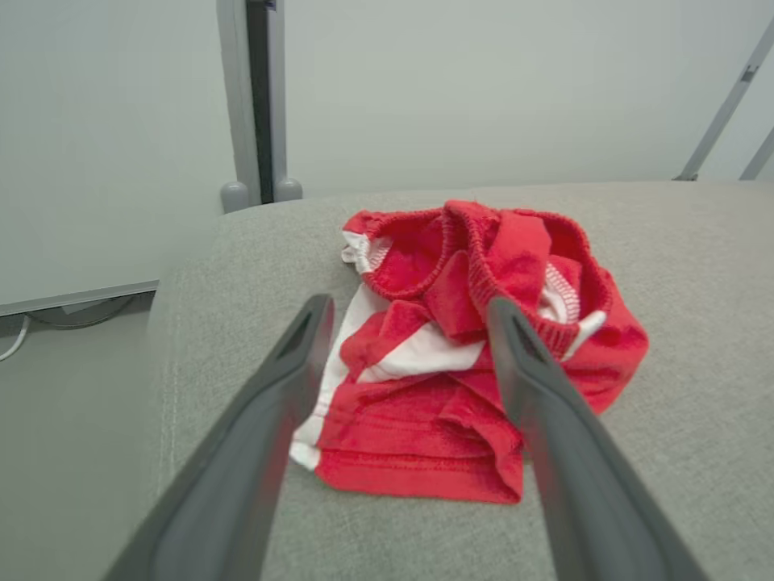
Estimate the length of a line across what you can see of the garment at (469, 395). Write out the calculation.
Actual size ≈ 12.8 cm
Edges: (455, 498), (495, 210)
Size in pixels = √((495 − 455)² + (498 − 210)²) = 291 px
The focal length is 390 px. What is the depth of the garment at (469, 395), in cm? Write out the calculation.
Depth = focal length × actual size / size in pixels = 390 × 12.8 / 291 = 17.2 cm
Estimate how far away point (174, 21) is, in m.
0.430
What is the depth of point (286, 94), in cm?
53.3
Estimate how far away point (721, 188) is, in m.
0.535
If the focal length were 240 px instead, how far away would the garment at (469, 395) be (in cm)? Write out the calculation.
Depth = focal length × actual size / size in pixels = 240 × 12.8 / 291 = 10.6 cm
